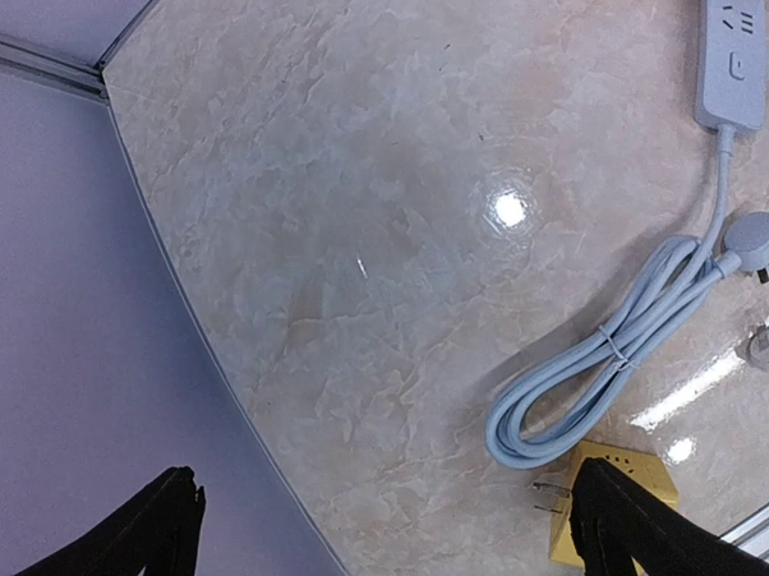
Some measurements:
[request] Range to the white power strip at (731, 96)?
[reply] Roughly 0.196 m
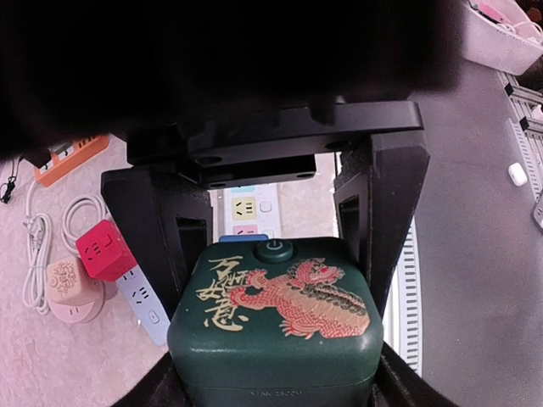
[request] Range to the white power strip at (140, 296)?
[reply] Roughly 0.376 m
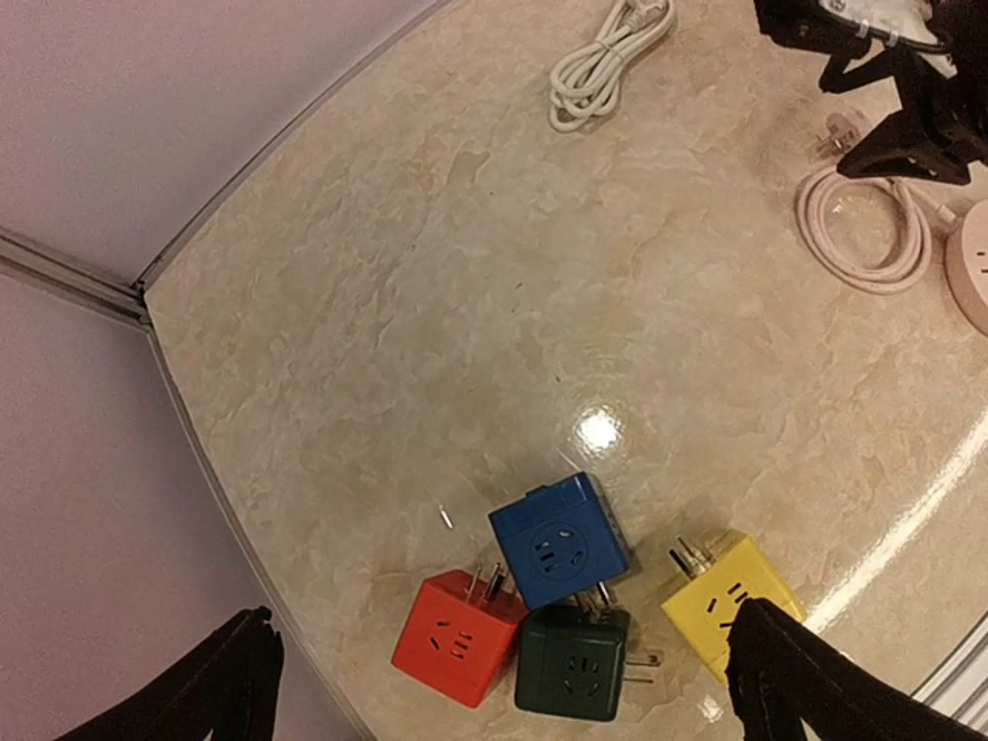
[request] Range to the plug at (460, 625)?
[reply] Roughly 0.279 m
